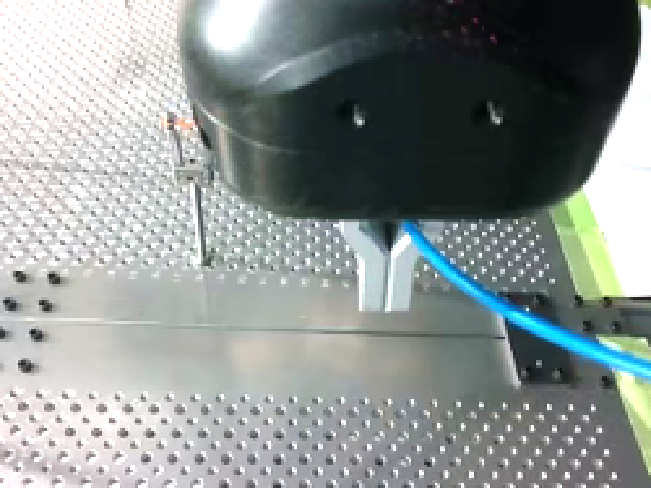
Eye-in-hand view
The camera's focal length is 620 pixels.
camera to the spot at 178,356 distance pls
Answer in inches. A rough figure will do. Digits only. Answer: 21
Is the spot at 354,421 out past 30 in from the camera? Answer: nope
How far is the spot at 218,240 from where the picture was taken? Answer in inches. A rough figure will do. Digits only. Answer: 24
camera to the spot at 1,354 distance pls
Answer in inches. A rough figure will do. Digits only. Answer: 20
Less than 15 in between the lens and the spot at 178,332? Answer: nope
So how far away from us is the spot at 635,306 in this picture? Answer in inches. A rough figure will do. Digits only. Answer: 24
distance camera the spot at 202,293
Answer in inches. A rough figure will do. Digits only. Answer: 23
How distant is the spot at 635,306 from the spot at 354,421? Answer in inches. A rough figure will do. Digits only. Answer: 13
